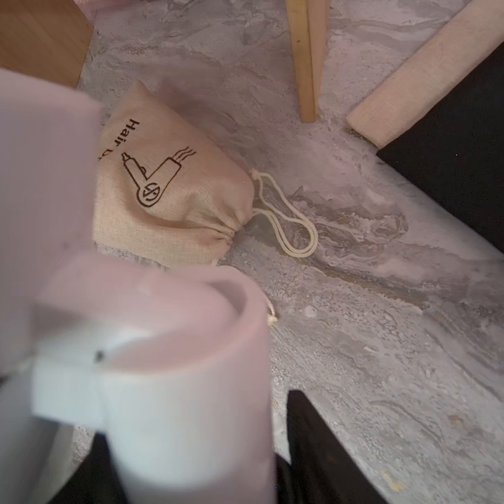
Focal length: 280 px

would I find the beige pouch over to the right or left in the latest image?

left

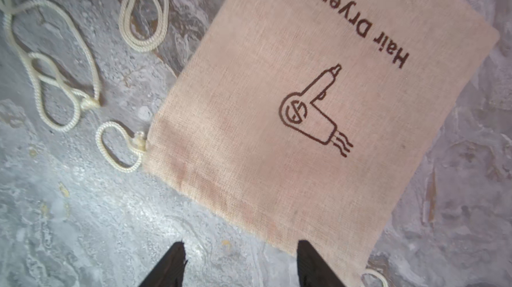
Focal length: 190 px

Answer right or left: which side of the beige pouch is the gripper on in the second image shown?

left

